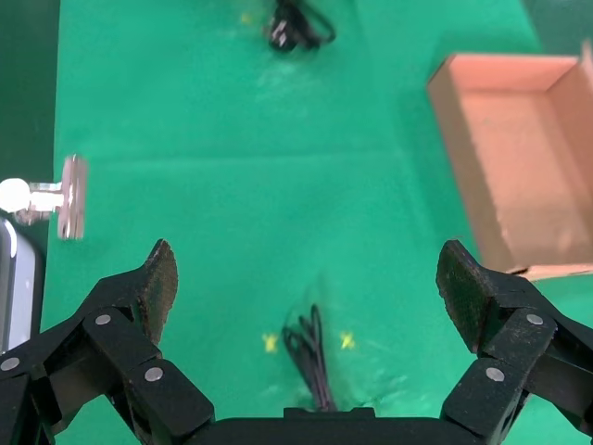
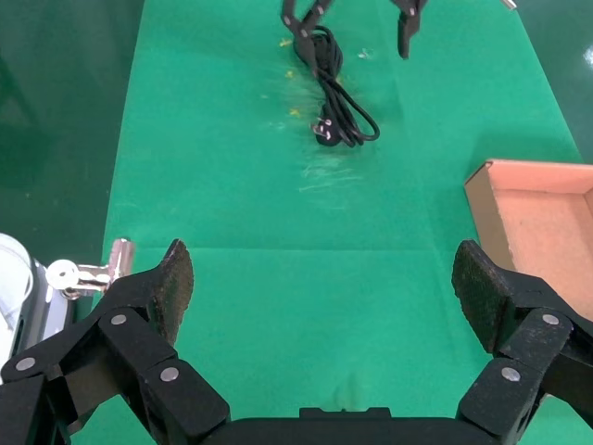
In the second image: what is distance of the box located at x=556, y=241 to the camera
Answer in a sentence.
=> Seen from the camera, the box located at x=556, y=241 lies at a depth of 47.9 cm.
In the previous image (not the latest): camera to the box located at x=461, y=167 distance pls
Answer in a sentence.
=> The estimated depth of the box located at x=461, y=167 from the camera is 43.8 cm.
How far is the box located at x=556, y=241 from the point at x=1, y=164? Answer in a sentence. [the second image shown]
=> The box located at x=556, y=241 and the point at x=1, y=164 are 136.3 cm apart.
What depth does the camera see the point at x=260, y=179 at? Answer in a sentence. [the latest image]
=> Along the camera's viewing axis, the point at x=260, y=179 is 43.2 cm out.
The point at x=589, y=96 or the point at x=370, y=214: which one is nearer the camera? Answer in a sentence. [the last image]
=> Between the point at x=589, y=96 and the point at x=370, y=214, the one closer to the camera is the point at x=370, y=214.
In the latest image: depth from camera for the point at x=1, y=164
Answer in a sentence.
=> The distance from the camera to the point at x=1, y=164 is 115.9 cm.
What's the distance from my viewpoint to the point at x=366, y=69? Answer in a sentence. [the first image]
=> Along the camera's viewing axis, the point at x=366, y=69 is 47.8 cm out.
